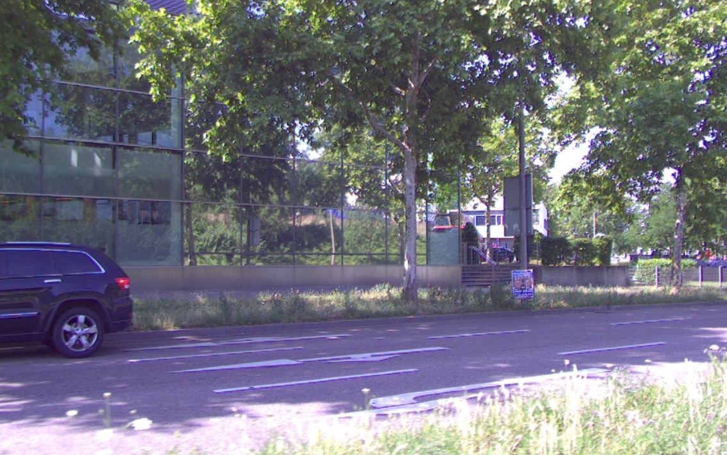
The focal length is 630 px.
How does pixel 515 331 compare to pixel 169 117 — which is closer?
pixel 515 331

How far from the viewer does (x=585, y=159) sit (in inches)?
1128

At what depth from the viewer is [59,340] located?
9.17 meters

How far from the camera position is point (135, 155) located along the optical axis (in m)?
28.5

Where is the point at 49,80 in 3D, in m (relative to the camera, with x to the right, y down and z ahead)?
(-6.43, -2.91, 12.33)

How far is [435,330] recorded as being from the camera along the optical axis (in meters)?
12.8

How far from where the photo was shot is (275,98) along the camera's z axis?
1479 centimetres

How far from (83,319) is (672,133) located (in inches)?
775

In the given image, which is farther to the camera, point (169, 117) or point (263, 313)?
point (169, 117)

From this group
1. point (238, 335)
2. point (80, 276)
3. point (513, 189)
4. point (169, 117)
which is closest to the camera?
point (80, 276)

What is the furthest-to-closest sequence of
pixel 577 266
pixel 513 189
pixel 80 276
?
pixel 577 266, pixel 513 189, pixel 80 276

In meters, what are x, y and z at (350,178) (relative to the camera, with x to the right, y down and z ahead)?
(-0.94, -2.96, 40.43)

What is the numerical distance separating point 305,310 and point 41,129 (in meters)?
12.9

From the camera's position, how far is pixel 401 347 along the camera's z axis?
9.96m

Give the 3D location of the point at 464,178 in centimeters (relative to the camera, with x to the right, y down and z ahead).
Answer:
(807, -384, 5298)

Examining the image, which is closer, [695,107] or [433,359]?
[433,359]

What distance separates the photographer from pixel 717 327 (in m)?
13.7

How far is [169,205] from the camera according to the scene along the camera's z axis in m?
24.4

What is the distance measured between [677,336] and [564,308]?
738 cm

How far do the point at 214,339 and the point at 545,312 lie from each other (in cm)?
998

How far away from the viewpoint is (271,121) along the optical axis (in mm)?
15461

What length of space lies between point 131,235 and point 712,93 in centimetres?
2142

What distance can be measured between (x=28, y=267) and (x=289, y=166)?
25354mm
